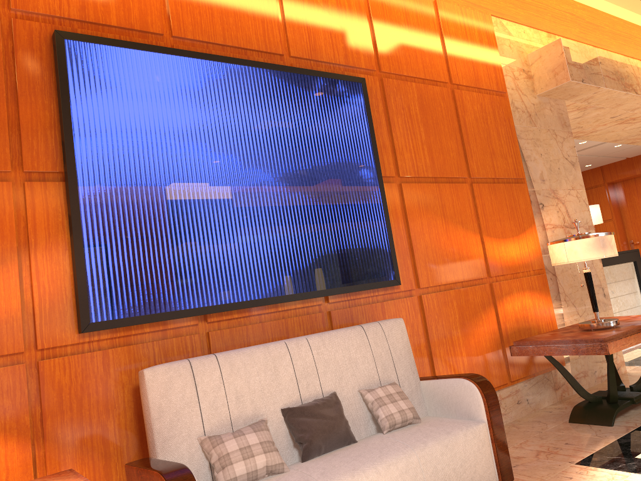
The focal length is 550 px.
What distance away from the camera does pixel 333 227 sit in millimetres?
3435

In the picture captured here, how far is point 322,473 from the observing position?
2.36 metres

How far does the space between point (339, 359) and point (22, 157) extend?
1.84m

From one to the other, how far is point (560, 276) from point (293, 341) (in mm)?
3103

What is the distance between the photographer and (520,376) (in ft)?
14.0

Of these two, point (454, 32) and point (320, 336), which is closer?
point (320, 336)

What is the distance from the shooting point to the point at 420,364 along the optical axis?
3.70m

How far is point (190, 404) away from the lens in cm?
245

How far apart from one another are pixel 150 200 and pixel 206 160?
1.30 feet

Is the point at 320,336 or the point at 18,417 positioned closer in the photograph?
the point at 18,417

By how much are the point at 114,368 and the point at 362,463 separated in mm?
1205

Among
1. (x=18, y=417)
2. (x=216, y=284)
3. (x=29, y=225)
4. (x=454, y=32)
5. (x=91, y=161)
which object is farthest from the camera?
(x=454, y=32)

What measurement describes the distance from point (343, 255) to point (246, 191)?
0.74 metres

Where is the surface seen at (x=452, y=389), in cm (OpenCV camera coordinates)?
(72, 94, 305)

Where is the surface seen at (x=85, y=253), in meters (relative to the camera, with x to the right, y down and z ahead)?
(-1.08, 0.16, 2.55)

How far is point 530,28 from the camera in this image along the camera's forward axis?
5588 millimetres

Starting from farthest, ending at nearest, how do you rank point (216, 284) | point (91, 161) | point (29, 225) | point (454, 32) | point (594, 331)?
point (454, 32) → point (594, 331) → point (216, 284) → point (91, 161) → point (29, 225)

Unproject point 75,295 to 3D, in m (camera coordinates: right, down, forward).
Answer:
(-1.12, 0.35, 2.53)

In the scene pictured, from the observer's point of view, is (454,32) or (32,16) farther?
(454,32)

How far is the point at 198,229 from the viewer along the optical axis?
114 inches

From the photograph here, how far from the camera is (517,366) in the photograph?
4281 mm

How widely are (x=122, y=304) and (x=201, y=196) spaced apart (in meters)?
0.69

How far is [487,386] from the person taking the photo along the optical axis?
295 cm
